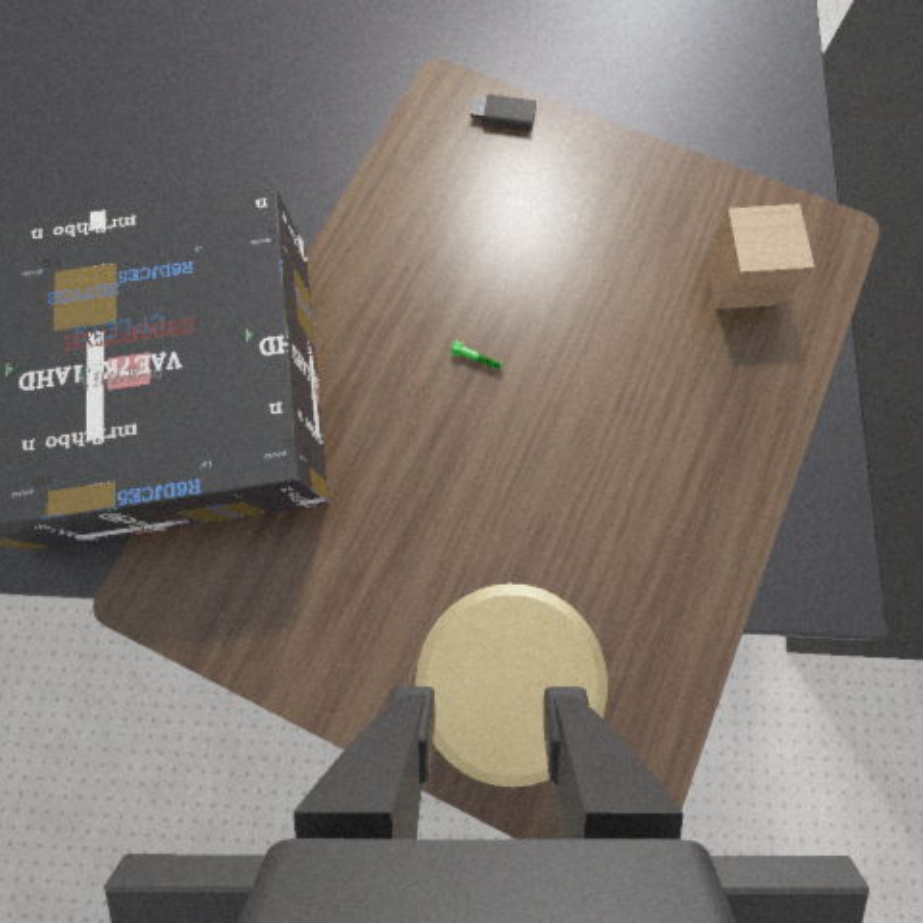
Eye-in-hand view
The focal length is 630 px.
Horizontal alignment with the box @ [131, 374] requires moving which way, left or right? Left
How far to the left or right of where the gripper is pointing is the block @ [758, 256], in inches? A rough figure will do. Right: 6 in
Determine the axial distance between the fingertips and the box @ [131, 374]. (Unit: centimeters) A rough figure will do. 19 cm
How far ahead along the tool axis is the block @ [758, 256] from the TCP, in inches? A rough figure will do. 10 in
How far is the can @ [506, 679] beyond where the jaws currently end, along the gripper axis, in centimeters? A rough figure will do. 6 cm
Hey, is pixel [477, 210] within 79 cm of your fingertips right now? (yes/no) Yes
